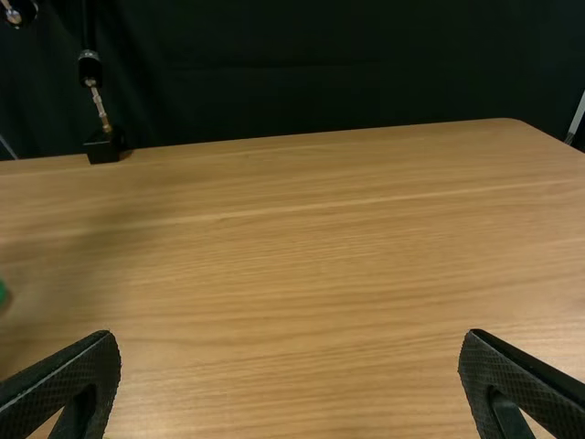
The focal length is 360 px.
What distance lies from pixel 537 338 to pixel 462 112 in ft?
1.915

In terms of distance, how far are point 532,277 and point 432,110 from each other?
495mm

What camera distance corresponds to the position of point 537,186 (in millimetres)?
444

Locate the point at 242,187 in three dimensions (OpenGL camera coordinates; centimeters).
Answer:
(-5.8, 4.6, -47.3)

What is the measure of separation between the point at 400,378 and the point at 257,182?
311 mm

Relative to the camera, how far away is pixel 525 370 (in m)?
0.068

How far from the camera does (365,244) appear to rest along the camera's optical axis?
363 millimetres

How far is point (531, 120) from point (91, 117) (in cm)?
88.9

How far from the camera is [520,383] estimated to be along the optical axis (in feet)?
0.228

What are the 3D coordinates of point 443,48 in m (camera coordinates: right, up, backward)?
(0.292, 0.322, -0.653)

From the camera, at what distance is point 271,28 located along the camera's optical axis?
615 millimetres

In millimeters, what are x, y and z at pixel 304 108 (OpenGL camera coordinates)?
(36, 222, -696)

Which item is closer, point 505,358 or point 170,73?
point 505,358

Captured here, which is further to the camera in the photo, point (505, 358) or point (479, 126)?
point (479, 126)

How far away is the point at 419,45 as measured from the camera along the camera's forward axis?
0.646m

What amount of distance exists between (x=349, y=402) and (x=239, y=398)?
73mm

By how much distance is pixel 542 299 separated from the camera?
0.957ft

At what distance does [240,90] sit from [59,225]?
0.400 metres

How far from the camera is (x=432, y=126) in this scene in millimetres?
623

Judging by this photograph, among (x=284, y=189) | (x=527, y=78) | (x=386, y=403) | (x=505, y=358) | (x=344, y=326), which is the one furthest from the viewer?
(x=527, y=78)

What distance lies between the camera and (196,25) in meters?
0.606

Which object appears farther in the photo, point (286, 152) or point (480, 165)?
point (286, 152)

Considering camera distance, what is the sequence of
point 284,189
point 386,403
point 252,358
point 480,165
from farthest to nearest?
point 480,165
point 284,189
point 252,358
point 386,403
